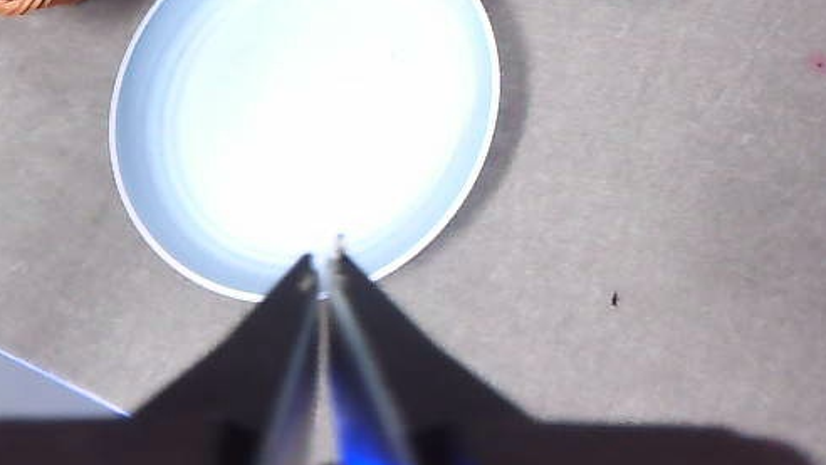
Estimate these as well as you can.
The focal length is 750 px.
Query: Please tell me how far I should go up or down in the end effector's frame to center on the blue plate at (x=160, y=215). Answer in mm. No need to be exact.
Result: 114 mm down
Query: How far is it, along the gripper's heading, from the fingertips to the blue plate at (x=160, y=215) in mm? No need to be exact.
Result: Approximately 247 mm
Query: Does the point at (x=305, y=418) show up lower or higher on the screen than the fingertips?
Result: Lower
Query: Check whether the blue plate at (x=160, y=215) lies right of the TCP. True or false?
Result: False
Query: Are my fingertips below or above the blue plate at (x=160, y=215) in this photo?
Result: Below
